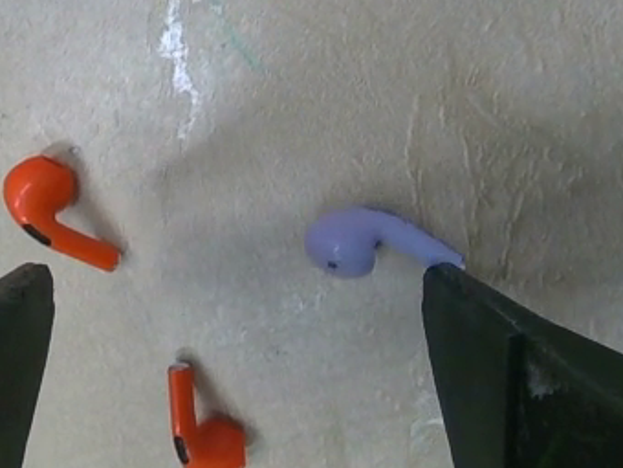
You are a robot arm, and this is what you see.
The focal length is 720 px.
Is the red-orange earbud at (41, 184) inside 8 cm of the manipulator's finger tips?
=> Yes
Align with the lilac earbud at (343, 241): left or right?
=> Right
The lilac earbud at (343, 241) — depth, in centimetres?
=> About 15.4 cm
